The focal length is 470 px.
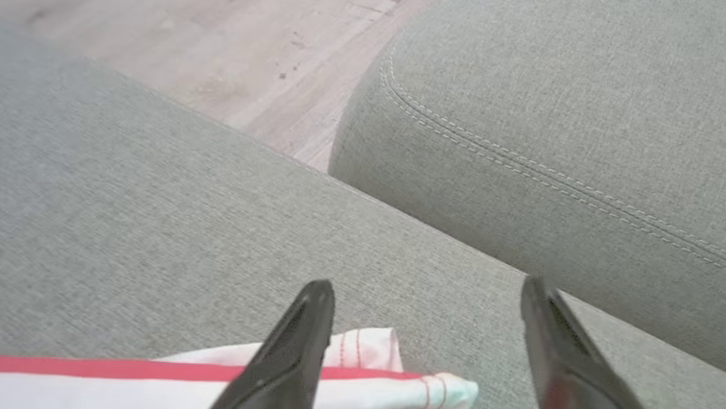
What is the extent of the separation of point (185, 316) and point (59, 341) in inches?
1.56

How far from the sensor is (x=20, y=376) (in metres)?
0.137

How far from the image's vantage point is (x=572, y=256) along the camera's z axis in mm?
285

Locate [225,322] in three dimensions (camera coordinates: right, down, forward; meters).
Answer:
(-0.049, 0.043, 0.174)

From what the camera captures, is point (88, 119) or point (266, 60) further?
point (266, 60)

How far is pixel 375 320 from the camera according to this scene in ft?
0.587

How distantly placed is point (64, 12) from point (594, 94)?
100.7 centimetres

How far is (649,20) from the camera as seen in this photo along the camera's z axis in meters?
0.338

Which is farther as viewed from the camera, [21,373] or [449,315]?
[449,315]

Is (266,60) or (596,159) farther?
(266,60)

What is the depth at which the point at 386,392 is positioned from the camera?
13.1cm

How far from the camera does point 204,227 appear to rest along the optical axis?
208 mm

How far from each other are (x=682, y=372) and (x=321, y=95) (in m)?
0.737

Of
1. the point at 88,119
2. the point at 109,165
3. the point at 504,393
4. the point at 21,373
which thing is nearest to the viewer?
the point at 21,373

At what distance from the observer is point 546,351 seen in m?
0.084

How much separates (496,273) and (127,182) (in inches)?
6.65

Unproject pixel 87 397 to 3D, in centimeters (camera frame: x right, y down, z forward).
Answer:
(-7.3, 5.2, 12.9)

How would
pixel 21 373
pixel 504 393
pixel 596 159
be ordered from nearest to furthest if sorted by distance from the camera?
pixel 21 373
pixel 504 393
pixel 596 159

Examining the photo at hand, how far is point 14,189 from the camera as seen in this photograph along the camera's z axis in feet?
0.697

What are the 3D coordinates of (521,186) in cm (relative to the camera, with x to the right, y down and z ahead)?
(10.0, -1.1, 29.3)

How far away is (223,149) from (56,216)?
78mm

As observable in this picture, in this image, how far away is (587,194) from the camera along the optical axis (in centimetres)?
27.7

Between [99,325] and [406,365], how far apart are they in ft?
0.352
